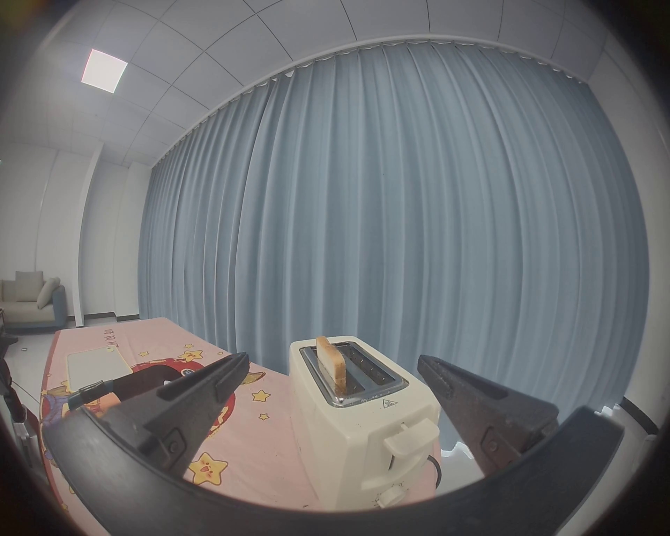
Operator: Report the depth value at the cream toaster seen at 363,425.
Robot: 4.6 in
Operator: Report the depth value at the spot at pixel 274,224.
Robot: 41.1 in
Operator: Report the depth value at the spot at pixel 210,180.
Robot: 52.6 in
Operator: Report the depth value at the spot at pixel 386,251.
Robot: 32.2 in
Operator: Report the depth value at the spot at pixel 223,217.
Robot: 47.0 in
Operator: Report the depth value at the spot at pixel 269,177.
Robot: 40.9 in
